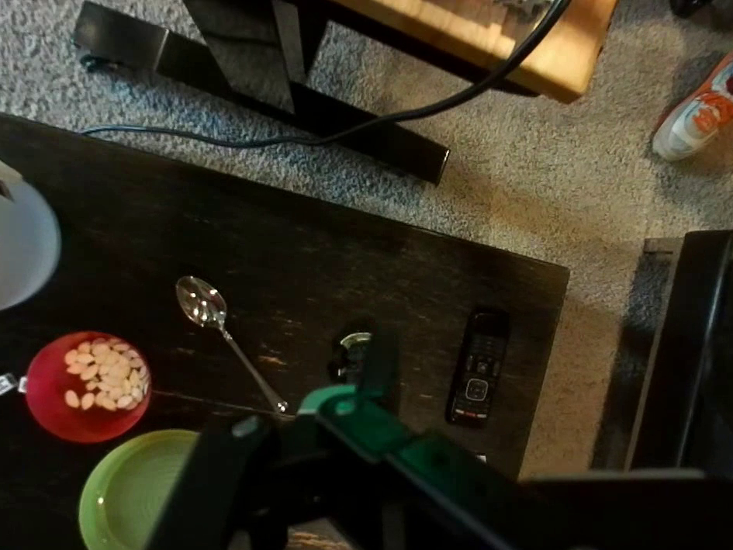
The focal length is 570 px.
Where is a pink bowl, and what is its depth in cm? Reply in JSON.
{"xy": [49, 396], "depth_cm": 62.6}
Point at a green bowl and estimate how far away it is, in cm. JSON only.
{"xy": [129, 489], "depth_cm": 66.0}
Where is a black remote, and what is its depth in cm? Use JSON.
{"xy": [478, 368], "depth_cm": 71.5}
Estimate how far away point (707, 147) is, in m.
1.25
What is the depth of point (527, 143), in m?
1.16
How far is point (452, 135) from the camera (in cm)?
112.4
